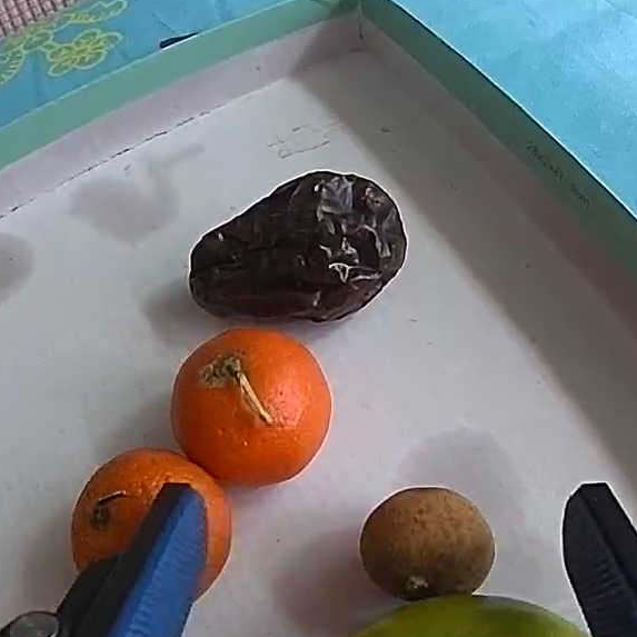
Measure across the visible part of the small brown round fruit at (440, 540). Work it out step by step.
Real span ~ 2.7 cm
Opposite edges: (359, 550), (492, 534)
Span in pixels = sqrt((492 - 359)**2 + (550 - 534)**2) = 134 px
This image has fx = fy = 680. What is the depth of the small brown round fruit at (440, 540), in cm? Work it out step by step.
Depth = focal length * real span / span in pixels = 680 * 2.7 / 134 = 13.7 cm
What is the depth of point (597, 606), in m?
0.096
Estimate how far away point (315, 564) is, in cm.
14.7
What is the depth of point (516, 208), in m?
0.198
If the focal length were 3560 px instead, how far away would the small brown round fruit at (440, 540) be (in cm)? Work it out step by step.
Depth = focal length * real span / span in pixels = 3560 * 2.7 / 134 = 71.7 cm
